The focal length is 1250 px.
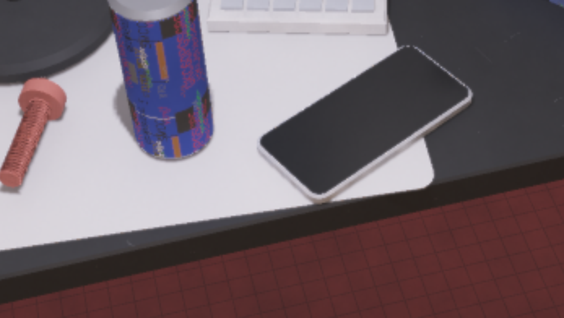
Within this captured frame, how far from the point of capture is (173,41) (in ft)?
2.48

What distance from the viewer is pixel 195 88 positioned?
79.6 centimetres

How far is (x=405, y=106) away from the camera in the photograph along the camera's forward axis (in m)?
0.85

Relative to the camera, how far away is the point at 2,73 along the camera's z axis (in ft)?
2.88

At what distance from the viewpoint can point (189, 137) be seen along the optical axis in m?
0.82

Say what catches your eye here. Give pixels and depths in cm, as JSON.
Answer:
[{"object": "bolt", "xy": [31, 125], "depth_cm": 83.5}, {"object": "phone", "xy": [363, 124], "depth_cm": 84.0}]

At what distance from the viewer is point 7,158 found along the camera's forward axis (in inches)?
32.24

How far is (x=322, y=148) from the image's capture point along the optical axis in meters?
0.83

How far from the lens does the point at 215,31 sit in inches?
36.06
